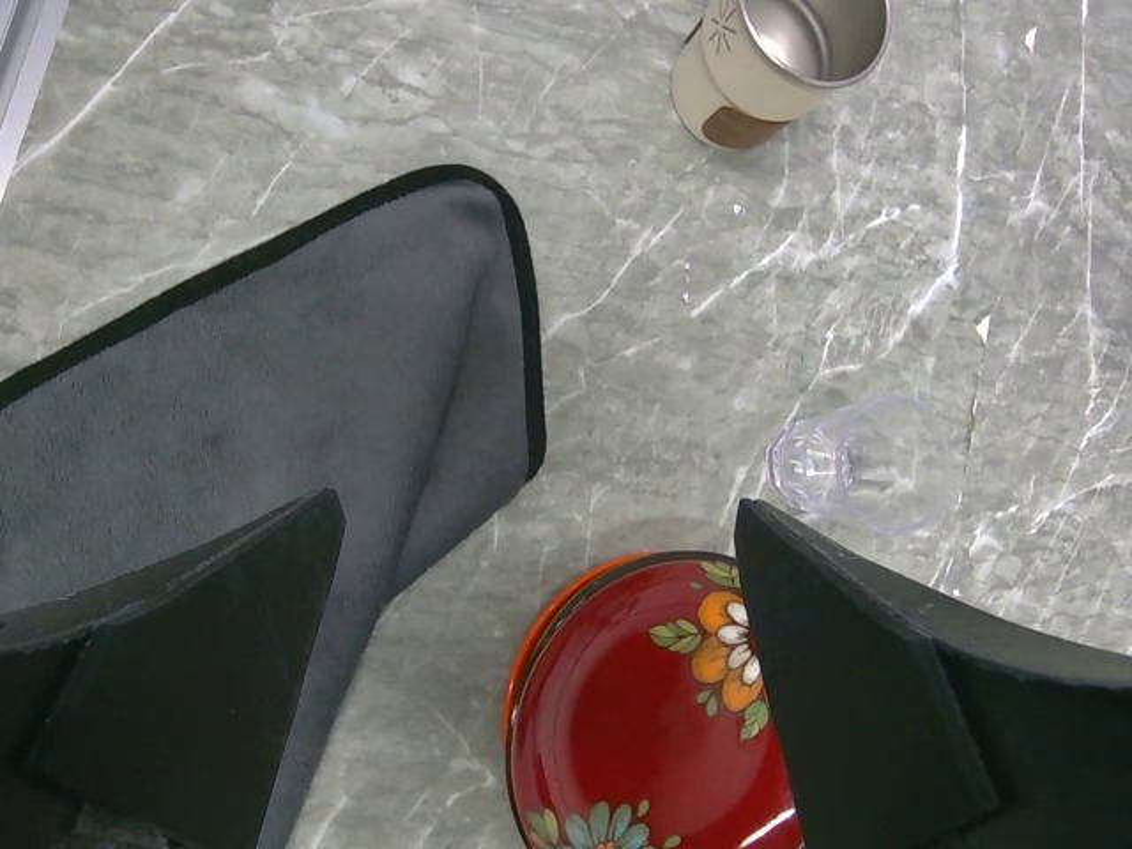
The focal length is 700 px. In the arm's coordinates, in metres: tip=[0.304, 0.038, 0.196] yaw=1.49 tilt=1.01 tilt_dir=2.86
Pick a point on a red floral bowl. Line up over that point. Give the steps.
Red floral bowl: pixel (642, 741)
Where the gripper would land: (442, 502)
Error right in the picture ≈ 0.090 m
Error up in the picture ≈ -0.106 m
Picture right, in the arm's axes = (cos(yaw), sin(yaw)) = (cos(1.49), sin(1.49)) = (0.081, 0.997)
Picture up, in the arm's axes = (-sin(yaw), cos(yaw)) = (-0.997, 0.081)
Move = error right × picture right + error up × picture up = 0.090 × (0.081, 0.997) + (-0.106) × (-0.997, 0.081) = (0.113, 0.081) m
Goal = tip + move = (0.304, 0.038) + (0.113, 0.081) = (0.417, 0.119) m
Length of the move = √(0.113² + 0.081²) = 0.139 m
Lined up to begin with (within 0.02 m)? 0.139 ≥ 0.02, so no
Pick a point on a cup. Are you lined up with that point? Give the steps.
Cup: pixel (871, 464)
Where the gripper would land: (442, 502)
Error right in the picture ≈ 0.244 m
Error up in the picture ≈ 0.023 m
Picture right, in the arm's axes = (cos(yaw), sin(yaw)) = (cos(1.49), sin(1.49)) = (0.081, 0.997)
Picture up, in the arm's axes = (-sin(yaw), cos(yaw)) = (-0.997, 0.081)
Move = error right × picture right + error up × picture up = 0.244 × (0.081, 0.997) + 0.023 × (-0.997, 0.081) = (-0.003, 0.245) m
Goal = tip + move = (0.304, 0.038) + (-0.003, 0.245) = (0.301, 0.283) m
Length of the move = √((-0.003)² + 0.245²) = 0.245 m
Lined up (within 0.02 m)? 0.245 ≥ 0.02, so no
